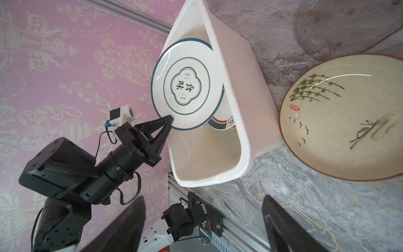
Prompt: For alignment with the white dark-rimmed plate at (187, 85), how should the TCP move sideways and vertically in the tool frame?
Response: Left 0.030 m, up 0.016 m.

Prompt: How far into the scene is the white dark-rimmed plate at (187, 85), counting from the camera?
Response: 0.311 m.

